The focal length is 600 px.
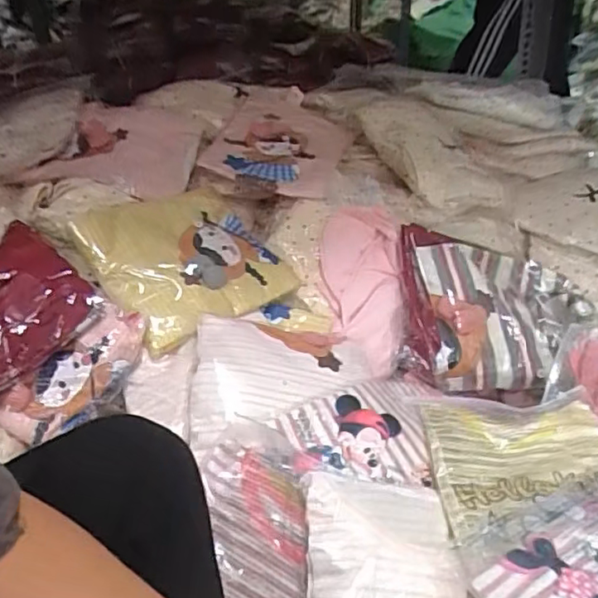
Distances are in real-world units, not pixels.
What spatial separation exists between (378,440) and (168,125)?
616 mm

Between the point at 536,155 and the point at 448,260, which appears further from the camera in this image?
the point at 536,155

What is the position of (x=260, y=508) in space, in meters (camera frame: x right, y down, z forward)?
(-0.037, 0.200, 0.569)

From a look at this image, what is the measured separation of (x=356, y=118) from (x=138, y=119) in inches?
14.97

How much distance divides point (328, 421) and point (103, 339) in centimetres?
28.4

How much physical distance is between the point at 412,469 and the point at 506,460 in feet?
0.342

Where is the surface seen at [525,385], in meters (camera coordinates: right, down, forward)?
(0.320, 0.122, 0.845)

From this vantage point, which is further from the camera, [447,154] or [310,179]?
[447,154]

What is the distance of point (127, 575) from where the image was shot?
35.9 centimetres

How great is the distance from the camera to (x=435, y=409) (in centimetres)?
72.2

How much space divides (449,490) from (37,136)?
0.693m

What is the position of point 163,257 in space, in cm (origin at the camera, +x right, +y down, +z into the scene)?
(-18.1, -5.6, 79.9)

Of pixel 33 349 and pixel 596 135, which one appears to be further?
pixel 596 135

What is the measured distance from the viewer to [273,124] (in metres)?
1.022

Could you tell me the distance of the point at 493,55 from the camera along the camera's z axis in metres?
2.014

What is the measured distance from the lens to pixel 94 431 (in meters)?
0.473

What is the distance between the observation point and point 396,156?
3.486ft

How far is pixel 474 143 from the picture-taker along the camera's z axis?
42.43 inches

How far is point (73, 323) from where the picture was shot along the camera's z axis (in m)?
0.712

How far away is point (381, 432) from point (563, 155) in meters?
0.723

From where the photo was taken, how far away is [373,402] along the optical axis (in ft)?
2.269

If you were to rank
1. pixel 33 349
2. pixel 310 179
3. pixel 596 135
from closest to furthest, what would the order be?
pixel 33 349 → pixel 310 179 → pixel 596 135

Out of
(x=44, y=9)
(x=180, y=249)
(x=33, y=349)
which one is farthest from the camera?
(x=44, y=9)
